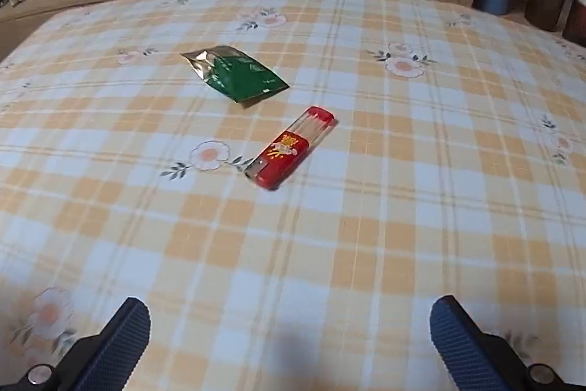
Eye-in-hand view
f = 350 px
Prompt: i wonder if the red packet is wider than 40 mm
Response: No

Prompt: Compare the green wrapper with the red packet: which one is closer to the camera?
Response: red packet

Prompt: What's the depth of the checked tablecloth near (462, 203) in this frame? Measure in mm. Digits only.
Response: 224

